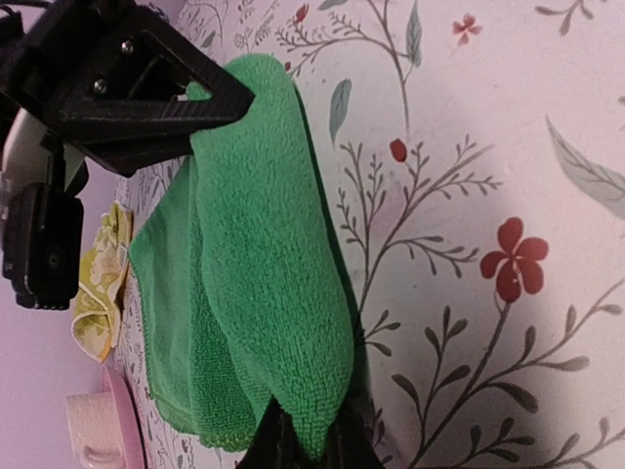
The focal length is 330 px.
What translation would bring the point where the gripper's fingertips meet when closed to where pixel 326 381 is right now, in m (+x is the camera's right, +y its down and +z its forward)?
(0.004, -0.015, -0.019)

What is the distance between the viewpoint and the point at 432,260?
0.281ft

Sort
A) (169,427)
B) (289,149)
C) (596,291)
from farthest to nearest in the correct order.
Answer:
(169,427) > (289,149) > (596,291)

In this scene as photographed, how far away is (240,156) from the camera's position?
10.7 cm

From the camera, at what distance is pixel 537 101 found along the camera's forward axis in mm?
65

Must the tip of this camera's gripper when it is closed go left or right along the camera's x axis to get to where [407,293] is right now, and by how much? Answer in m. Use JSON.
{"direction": "right", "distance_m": 0.027}

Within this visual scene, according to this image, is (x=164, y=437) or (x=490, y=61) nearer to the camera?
(x=490, y=61)

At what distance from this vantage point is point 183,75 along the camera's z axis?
13.2 cm

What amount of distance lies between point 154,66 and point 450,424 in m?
0.176

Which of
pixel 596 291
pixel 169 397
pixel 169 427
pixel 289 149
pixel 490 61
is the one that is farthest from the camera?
pixel 169 427

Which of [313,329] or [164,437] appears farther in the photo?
[164,437]

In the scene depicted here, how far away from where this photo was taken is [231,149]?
4.33 inches

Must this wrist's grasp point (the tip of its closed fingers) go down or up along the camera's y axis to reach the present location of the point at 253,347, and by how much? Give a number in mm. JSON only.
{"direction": "up", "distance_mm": 22}

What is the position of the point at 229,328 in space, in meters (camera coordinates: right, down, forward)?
(-0.022, 0.027, 0.087)

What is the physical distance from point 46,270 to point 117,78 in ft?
0.286

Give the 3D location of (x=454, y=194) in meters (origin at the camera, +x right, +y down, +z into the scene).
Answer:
(0.038, -0.009, 0.083)

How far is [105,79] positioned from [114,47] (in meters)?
0.016

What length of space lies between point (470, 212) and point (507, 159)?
0.055 feet

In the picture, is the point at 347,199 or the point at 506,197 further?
the point at 347,199

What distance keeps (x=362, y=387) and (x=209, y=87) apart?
123 mm

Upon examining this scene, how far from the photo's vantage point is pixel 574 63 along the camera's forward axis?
0.187ft

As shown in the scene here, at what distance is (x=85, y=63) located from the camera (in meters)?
0.110

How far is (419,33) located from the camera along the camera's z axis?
0.309ft

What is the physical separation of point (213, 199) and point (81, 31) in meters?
0.101

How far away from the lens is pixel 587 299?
5.4 cm

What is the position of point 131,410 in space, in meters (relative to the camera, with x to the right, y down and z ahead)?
(-0.213, 0.216, 0.319)

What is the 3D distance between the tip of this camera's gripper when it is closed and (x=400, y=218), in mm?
61
